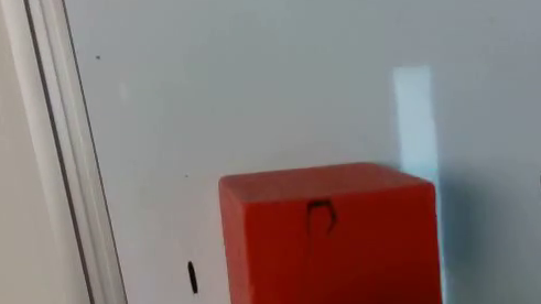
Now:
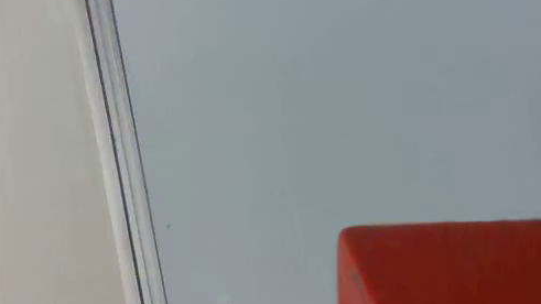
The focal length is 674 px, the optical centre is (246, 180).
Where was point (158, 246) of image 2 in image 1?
[91, 105]
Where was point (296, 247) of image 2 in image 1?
[293, 115]
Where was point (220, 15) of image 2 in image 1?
out of view
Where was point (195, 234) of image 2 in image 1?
[148, 89]
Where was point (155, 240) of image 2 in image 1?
[88, 96]
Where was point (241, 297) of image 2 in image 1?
[212, 183]
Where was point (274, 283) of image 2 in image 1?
[259, 165]
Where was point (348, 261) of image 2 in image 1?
moved
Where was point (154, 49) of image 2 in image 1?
out of view
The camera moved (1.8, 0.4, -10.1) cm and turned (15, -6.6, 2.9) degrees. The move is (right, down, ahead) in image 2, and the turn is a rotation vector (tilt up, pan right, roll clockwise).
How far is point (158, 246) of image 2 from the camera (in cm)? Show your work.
In image 1: (91, 105)
Lens distortion: small
Corrected for the turn = (91, 105) rotated by (-15, 6.6, -2.9) degrees = (172, 288)
Disparity in y = 288 - 246 = 42 px
Pixels from centre = 288 - 180 = 108 px
Depth = (focal length * move down - pixels from centre * move ahead) / disparity = (674 * 0.4 - 108 * (-10.1)) / 42 = (269.6 - (-1090.8)) / 42 = 1360.4 / 42 = 32.4 cm
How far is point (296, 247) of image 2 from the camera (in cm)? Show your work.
In image 1: (293, 115)
Lens distortion: small
Corrected for the turn = (293, 115) rotated by (-15, 6.6, -2.9) degrees = (374, 289)
Disparity in x = 374 - 296 = 78 px
Pixels from centre = 374 - 246 = 128 px
Depth = (focal length * move right - pixels from centre * move ahead) / disparity = (674 * 1.8 - 128 * (-10.1)) / 78 = (1213.2 - (-1292.8)) / 78 = 2506 / 78 = 32.1 cm
